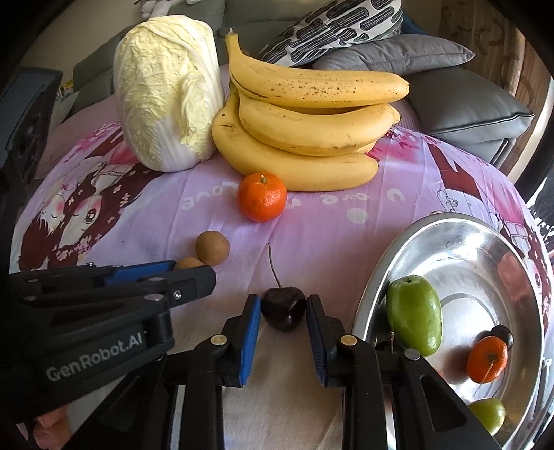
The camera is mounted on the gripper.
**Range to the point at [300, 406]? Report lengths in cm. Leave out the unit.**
10.0

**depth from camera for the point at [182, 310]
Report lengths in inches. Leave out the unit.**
5.3

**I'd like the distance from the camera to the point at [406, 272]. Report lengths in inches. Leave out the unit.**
5.2

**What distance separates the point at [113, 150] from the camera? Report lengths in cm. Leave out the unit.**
25.5

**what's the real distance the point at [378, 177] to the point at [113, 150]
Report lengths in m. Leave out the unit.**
0.408

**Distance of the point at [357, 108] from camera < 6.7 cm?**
no

